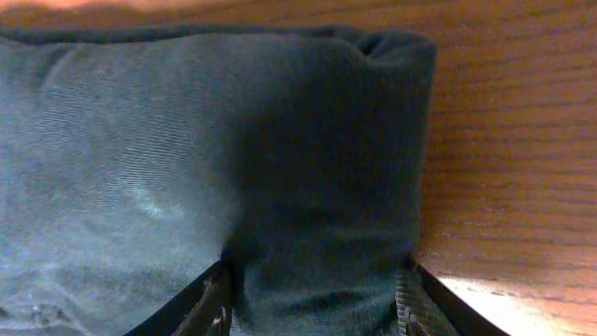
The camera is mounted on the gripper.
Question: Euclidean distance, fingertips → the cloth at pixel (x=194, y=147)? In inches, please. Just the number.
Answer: 2.0

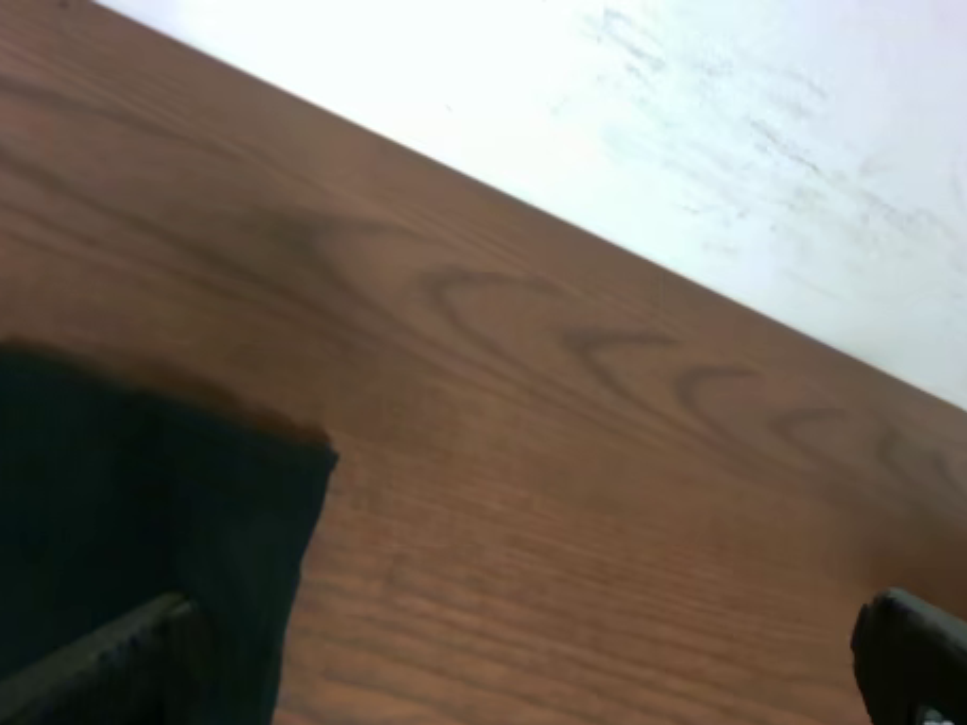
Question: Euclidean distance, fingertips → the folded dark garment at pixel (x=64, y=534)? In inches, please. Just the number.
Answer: 9.8

